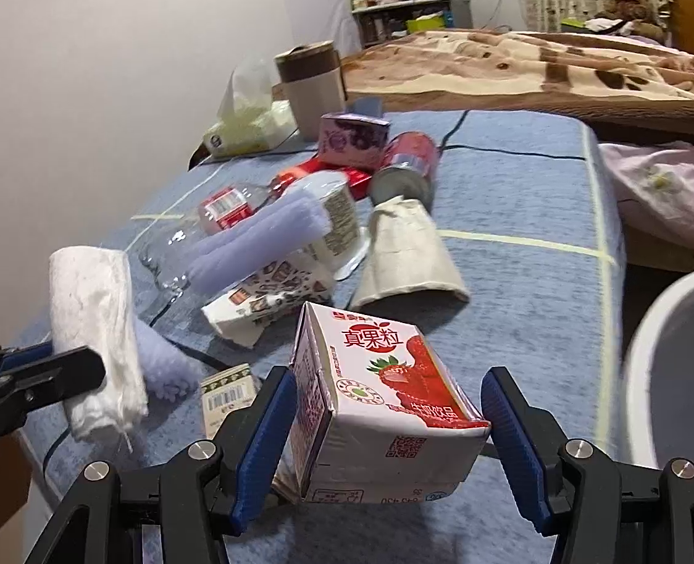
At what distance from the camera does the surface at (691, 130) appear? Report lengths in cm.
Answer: approx. 37 cm
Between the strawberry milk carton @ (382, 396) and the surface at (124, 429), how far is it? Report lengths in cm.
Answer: approx. 11 cm
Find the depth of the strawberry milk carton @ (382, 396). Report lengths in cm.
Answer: approx. 10 cm
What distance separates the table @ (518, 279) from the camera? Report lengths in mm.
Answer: approx. 223 mm
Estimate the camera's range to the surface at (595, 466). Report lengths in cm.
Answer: approx. 6 cm
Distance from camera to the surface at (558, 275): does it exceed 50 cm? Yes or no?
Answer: no
